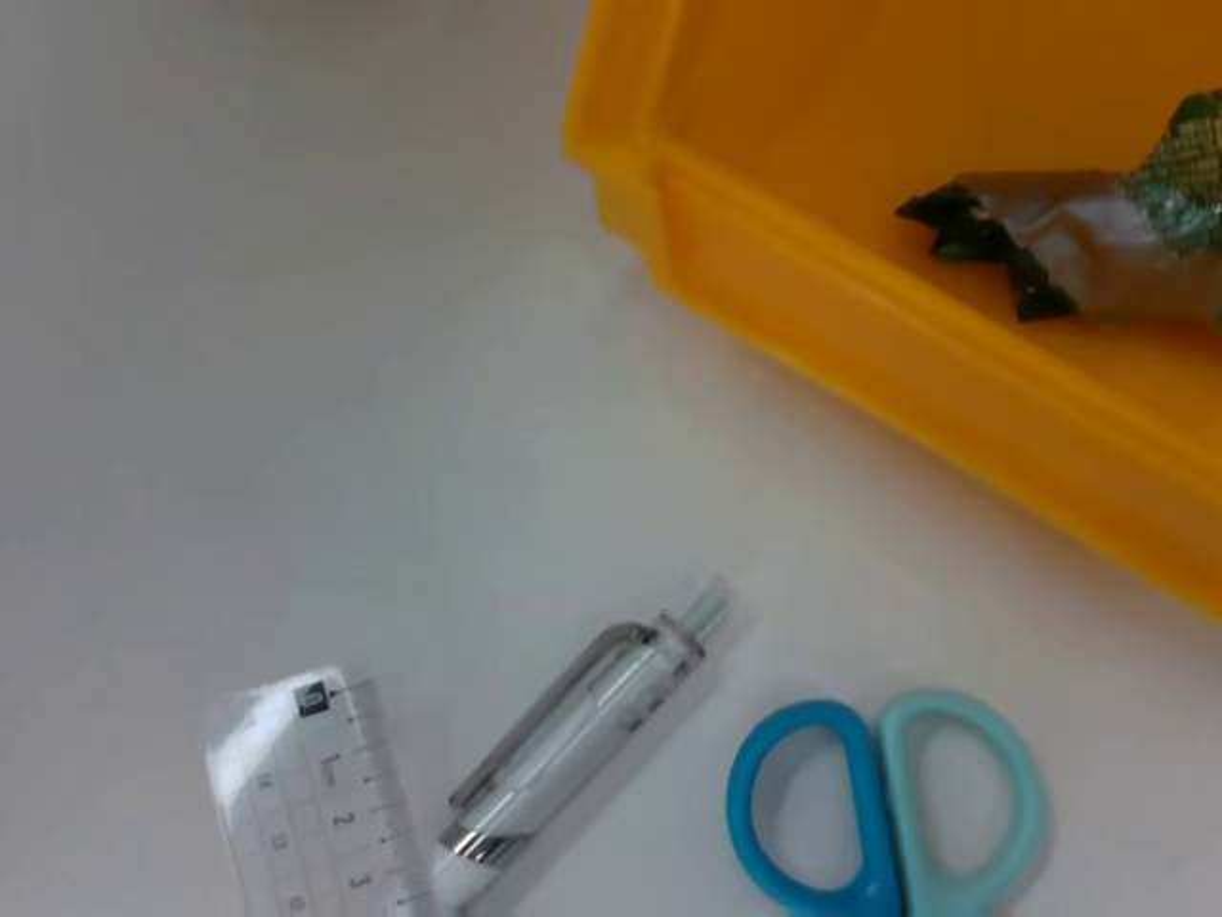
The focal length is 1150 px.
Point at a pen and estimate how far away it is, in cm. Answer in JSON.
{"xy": [575, 734], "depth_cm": 19.7}
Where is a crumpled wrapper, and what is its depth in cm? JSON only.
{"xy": [1079, 230], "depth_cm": 20.6}
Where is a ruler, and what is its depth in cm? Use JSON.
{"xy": [316, 805], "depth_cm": 19.6}
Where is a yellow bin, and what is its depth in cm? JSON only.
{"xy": [917, 365], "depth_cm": 17.2}
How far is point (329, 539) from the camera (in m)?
0.214
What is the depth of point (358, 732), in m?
0.201
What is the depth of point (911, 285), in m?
0.162
